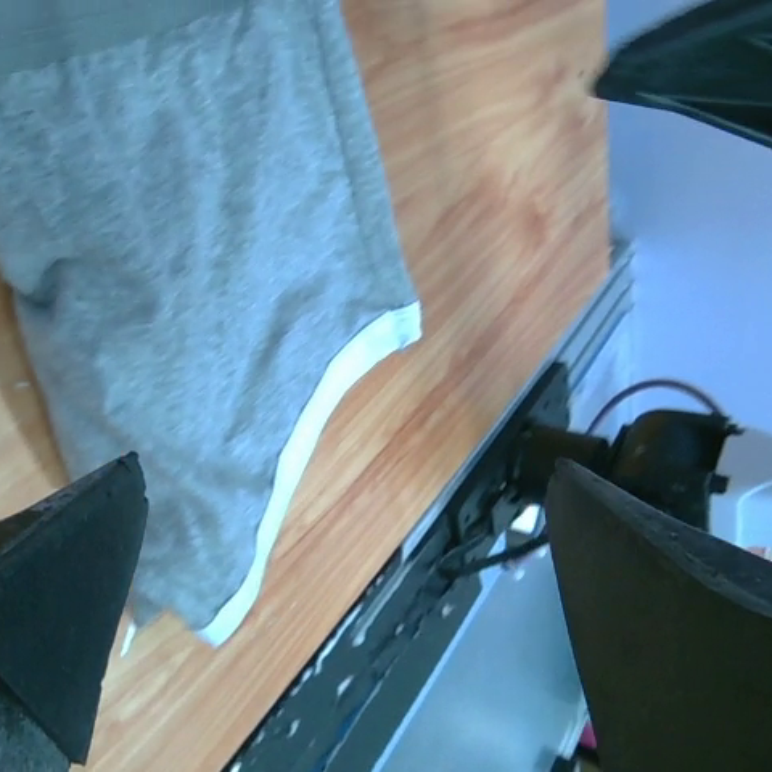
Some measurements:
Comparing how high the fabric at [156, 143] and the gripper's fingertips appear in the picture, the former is higher.
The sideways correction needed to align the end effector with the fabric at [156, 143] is 2.4 inches left.
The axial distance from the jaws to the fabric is 4.7 inches.
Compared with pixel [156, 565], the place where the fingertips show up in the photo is higher.
